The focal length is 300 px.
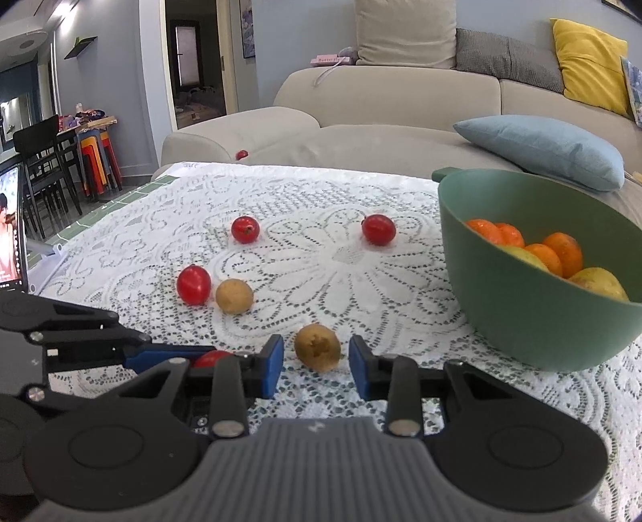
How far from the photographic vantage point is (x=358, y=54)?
109.2 cm

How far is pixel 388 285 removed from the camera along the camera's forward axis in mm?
238

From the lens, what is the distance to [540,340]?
121mm

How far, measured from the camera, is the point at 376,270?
25.5 centimetres

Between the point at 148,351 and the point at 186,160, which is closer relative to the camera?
the point at 148,351

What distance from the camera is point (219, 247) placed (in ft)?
1.010

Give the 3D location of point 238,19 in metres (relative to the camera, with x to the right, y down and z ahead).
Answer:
(-0.764, -2.431, 2.081)

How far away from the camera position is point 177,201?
453 mm

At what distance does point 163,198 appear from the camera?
47.6 centimetres

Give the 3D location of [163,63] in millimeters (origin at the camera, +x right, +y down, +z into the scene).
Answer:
(-1206, -1625, 1708)

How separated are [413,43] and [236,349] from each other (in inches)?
52.85

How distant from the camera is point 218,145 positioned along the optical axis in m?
0.759

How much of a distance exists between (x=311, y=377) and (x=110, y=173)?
2.816 meters

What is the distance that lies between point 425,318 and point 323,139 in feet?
2.216

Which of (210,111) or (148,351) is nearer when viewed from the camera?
(148,351)

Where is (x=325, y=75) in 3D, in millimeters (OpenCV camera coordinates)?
(36, -860, 1129)

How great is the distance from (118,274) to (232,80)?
302.6 centimetres

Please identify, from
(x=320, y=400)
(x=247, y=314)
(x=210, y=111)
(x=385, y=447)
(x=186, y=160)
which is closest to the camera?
(x=385, y=447)

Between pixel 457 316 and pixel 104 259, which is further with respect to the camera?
pixel 104 259

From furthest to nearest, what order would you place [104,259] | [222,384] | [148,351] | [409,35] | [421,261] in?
[409,35], [104,259], [421,261], [148,351], [222,384]

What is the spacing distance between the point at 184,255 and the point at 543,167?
0.725m

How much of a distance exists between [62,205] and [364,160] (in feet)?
9.341

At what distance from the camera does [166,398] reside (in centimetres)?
6.4
